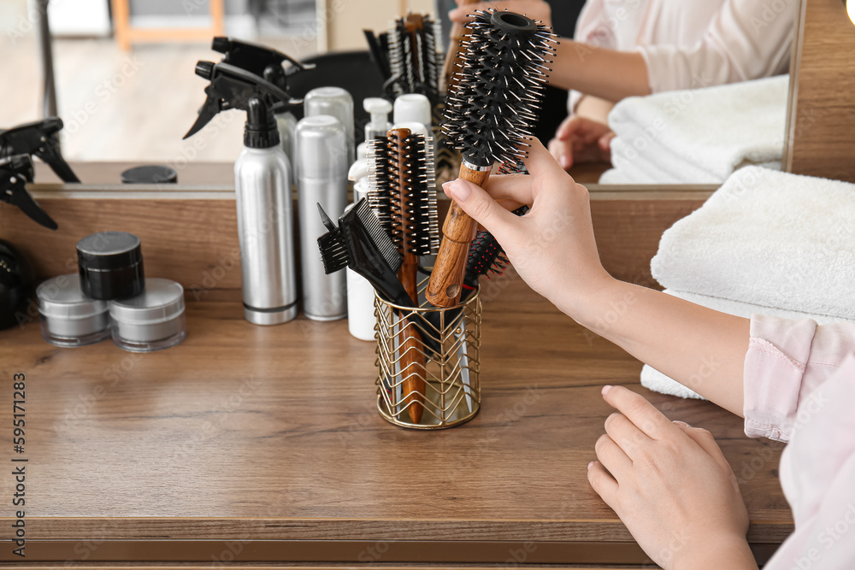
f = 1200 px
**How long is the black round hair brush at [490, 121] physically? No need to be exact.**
217 millimetres

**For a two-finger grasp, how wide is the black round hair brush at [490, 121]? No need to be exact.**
63 millimetres

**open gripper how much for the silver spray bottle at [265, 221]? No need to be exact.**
50 millimetres

